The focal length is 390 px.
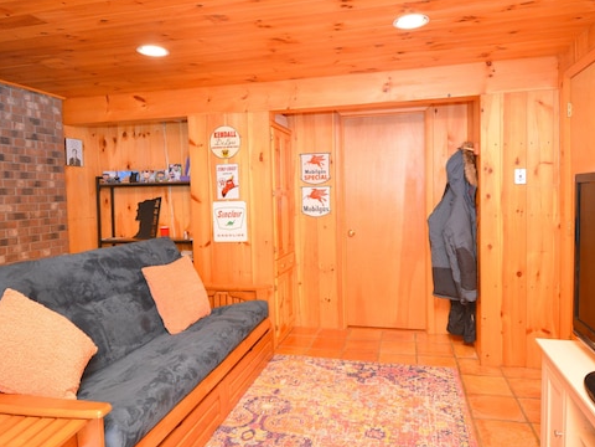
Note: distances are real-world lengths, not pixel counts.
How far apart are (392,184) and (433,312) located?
120cm

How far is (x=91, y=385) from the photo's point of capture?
5.86 ft

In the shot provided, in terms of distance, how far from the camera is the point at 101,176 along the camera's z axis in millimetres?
3850

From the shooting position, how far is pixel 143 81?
3035mm

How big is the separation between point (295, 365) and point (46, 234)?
2.31 m

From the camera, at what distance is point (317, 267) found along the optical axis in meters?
3.68

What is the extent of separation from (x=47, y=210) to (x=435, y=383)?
330cm

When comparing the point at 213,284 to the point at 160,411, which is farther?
the point at 213,284

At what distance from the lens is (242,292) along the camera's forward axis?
3.11 m

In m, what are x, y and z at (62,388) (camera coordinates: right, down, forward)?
(-0.91, 0.63, 1.56)

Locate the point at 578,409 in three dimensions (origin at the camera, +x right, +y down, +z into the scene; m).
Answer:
(1.01, 0.67, 1.38)

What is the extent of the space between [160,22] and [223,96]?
4.02 ft

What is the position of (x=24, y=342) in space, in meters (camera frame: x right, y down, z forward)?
(-1.07, 0.46, 1.58)

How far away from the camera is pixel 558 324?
106 inches

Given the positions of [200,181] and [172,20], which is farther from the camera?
[200,181]

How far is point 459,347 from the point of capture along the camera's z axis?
317 centimetres

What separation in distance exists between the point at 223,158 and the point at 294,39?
4.30 feet

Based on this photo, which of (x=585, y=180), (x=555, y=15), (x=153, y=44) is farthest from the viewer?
(x=153, y=44)

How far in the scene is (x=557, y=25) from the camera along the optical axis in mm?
2046

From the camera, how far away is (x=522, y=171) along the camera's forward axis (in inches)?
106

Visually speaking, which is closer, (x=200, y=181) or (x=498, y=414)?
(x=498, y=414)

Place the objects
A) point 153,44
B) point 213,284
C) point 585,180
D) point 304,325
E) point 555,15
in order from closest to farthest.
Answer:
point 585,180 → point 555,15 → point 153,44 → point 213,284 → point 304,325

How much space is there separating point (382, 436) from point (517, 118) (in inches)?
89.1
